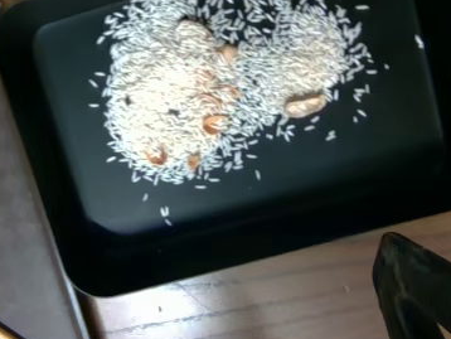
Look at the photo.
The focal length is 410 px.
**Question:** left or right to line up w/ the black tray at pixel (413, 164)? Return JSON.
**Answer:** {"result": "right"}

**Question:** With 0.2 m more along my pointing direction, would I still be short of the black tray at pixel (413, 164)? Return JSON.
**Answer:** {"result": false}

